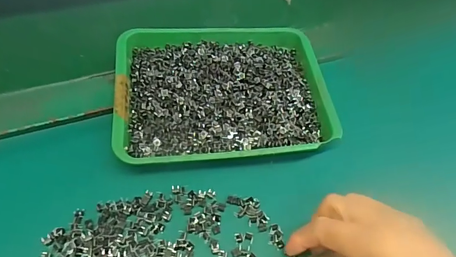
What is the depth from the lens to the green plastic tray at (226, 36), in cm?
37.8
